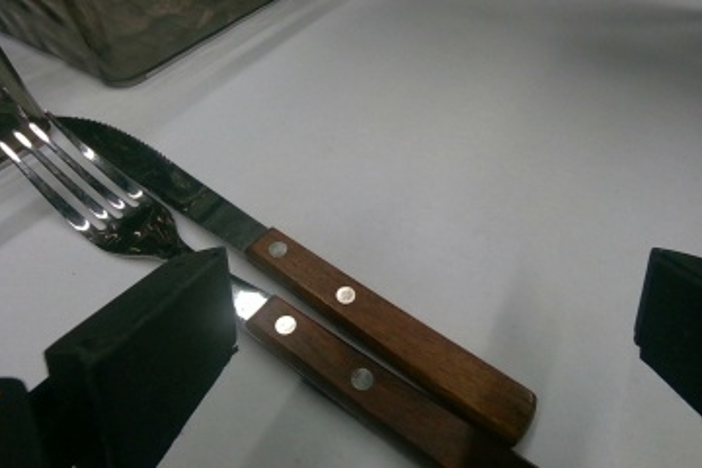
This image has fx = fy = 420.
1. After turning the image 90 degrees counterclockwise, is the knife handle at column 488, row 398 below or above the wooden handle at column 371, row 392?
above
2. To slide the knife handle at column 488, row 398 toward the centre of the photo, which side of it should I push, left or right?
right
